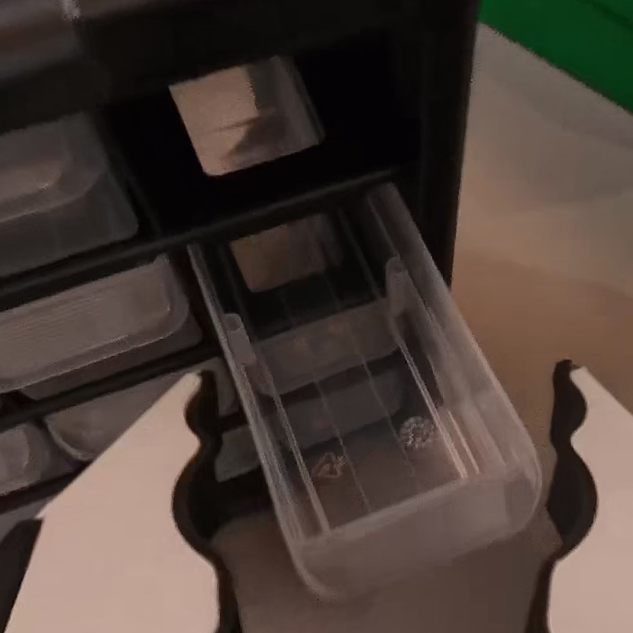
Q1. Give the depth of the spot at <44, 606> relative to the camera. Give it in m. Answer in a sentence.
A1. Along the camera's viewing axis, the spot at <44, 606> is 0.074 m out.

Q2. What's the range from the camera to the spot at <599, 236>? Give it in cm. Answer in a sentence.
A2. The distance between the lens and the spot at <599, 236> is 34.1 cm.

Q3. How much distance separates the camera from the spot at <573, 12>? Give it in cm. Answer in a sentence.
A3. Looking through the camera, the spot at <573, 12> is about 38.9 cm away.

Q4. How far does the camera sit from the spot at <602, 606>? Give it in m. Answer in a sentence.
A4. The range from the camera to the spot at <602, 606> is 0.066 m.

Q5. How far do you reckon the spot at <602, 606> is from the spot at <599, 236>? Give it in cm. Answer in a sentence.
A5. The vector from the spot at <602, 606> to the spot at <599, 236> has a length of 31.2 cm.

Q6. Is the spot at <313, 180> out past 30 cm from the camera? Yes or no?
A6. no

